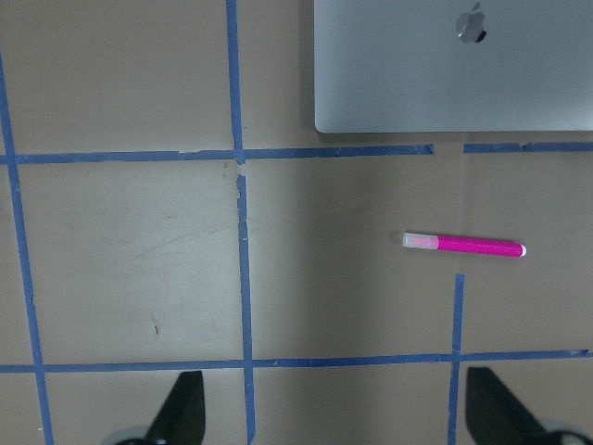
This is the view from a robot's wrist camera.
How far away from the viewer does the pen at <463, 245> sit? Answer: Around 18.2 inches.
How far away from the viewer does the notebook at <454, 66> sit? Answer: Around 16.9 inches.
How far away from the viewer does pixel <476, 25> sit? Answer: Around 16.6 inches.
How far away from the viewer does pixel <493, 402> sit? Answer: Around 4.9 inches.
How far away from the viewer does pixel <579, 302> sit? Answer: Around 19.2 inches.
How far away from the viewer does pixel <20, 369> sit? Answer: Around 19.4 inches.
